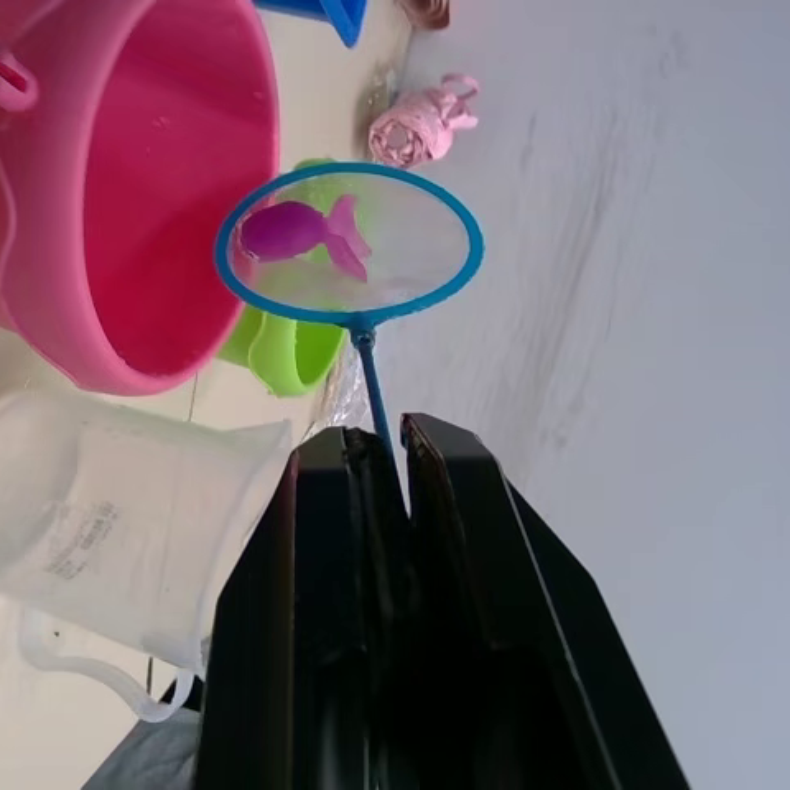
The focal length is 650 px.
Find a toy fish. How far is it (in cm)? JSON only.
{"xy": [287, 229], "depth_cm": 18.9}
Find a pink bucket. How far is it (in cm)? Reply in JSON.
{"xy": [41, 181], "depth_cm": 13.2}
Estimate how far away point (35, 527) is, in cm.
25.4
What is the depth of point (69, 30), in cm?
13.1
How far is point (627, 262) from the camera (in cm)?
71.9
